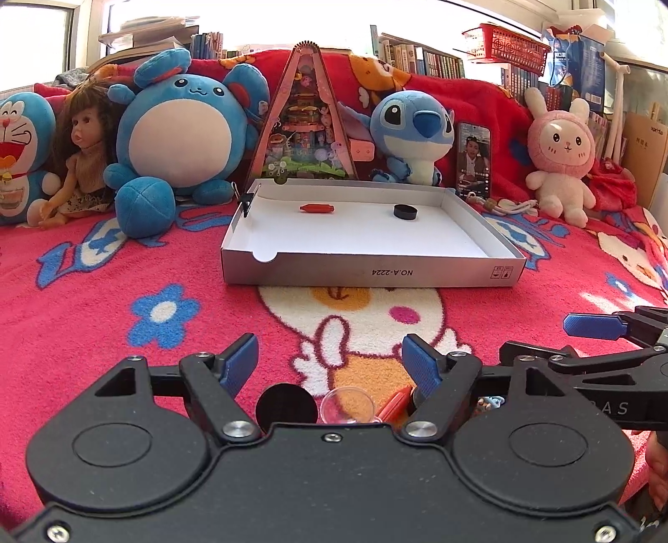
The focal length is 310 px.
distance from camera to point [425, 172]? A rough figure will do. about 48 cm
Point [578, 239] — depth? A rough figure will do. about 43 cm
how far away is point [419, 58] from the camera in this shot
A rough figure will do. about 54 cm
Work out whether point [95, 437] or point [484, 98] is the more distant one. point [484, 98]
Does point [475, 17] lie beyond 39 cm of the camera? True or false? true
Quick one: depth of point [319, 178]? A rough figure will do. about 47 cm
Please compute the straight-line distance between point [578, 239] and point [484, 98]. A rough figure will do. about 34 cm
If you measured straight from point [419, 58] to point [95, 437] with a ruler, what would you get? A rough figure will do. about 73 cm
